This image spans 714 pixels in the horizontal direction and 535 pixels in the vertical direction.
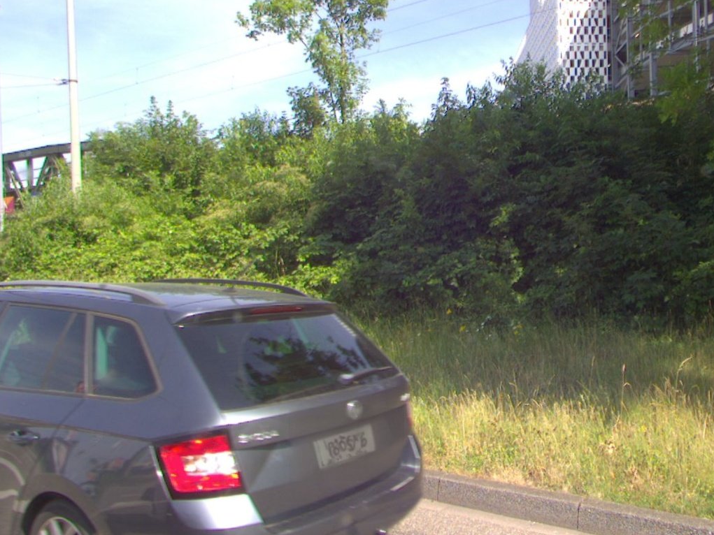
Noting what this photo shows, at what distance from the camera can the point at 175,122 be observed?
79.4 ft

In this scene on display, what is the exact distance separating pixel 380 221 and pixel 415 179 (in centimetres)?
98

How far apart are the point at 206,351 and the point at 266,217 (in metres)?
12.1

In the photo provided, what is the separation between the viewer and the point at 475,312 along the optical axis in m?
10.6

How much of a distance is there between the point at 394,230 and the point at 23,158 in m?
39.8

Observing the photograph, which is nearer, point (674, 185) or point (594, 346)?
point (594, 346)

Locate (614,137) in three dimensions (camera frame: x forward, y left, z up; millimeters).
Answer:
(13147, -5124, 2490)

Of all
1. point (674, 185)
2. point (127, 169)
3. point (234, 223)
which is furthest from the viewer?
point (127, 169)

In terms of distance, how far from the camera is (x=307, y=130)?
2159 centimetres

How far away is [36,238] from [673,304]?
47.7ft

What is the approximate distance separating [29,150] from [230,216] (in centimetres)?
3610

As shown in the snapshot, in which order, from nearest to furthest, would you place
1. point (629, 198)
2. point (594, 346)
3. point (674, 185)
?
1. point (594, 346)
2. point (629, 198)
3. point (674, 185)

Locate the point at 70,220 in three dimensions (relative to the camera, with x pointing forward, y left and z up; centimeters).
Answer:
(1920, 740, 120)

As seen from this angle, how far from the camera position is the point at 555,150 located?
1280cm

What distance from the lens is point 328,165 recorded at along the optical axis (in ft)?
49.4

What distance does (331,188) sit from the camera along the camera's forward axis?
1352 cm

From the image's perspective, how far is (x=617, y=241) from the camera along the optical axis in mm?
9750

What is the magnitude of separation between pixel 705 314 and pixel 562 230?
2.99 metres

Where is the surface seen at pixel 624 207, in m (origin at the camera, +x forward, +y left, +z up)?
(10.85, -4.41, 0.97)

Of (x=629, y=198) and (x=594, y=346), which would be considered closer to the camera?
(x=594, y=346)

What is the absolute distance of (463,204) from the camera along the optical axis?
445 inches

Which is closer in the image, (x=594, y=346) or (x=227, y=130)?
(x=594, y=346)

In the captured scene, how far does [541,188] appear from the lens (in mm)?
11831
